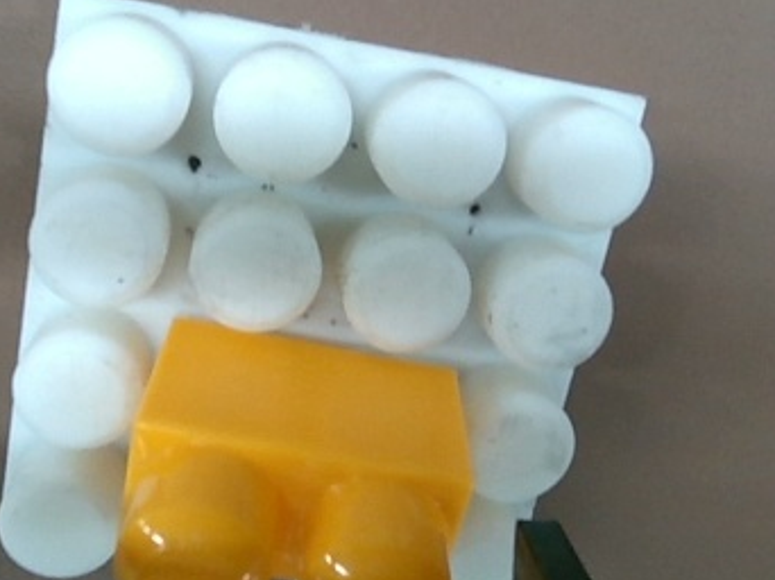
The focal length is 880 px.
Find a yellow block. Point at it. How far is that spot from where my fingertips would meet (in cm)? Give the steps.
Where the fingertips would meet: at (257, 536), depth ≈ 16.4 cm
Yellow block: at (297, 461), depth ≈ 16.1 cm
Forward = object depth − fingertip depth = 16.1 − 16.4 = -0.3 cm
Right of the fingertips ≈ 0.8 cm
Down from the fingertips ≈ -1.5 cm
Straight-line distance = √(forward² + right² + down²) = √((-0.3)² + 0.8² + (-1.5)²) = 1.7 cm
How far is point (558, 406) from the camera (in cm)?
21.6
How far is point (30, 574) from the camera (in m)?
0.22
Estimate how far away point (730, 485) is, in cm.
23.0
